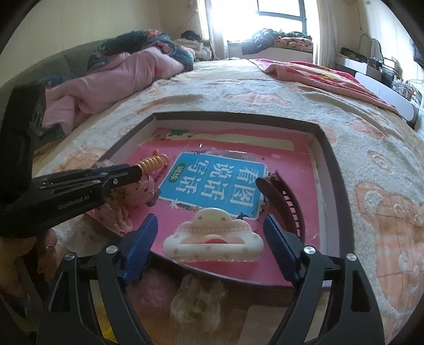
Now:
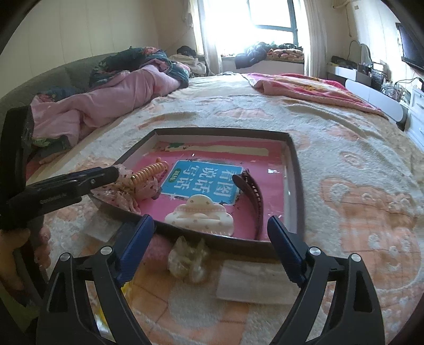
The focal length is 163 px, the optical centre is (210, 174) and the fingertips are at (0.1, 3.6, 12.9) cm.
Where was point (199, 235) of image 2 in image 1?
[213, 277]
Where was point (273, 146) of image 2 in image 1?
[298, 138]
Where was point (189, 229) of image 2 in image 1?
[199, 263]
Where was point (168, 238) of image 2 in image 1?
[169, 275]
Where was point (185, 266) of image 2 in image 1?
[194, 318]
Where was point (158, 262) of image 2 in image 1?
[156, 311]
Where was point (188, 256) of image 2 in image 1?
[199, 304]
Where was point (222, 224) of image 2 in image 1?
[249, 250]
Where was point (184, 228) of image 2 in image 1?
[190, 267]
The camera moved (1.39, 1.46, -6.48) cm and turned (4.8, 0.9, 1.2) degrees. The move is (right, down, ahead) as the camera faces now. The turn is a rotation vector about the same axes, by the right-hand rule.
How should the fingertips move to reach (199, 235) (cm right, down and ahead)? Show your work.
Match in image 1: (213, 277)
Lens distortion: too large to triangulate
Estimated depth: about 14.6 cm
Right of the camera: about -1.0 cm
Down from the camera: about 5.7 cm
Offset = (right, down, depth) - fingertips = (-1.0, 5.7, 14.6) - (0.1, 3.6, 12.9) = (-1.1, 2.1, 1.7) cm
Is that point where the fingertips would close? no
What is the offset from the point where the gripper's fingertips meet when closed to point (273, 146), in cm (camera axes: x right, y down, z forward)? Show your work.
Match in image 1: (298, 138)
Lens distortion: too large to triangulate
Estimated depth: about 29.7 cm
Right of the camera: about 12.2 cm
Down from the camera: about -5.5 cm
Offset = (right, down, depth) - fingertips = (12.2, -5.5, 29.7) - (0.1, 3.6, 12.9) = (12.1, -9.1, 16.8) cm
Is that point where the fingertips would close? no
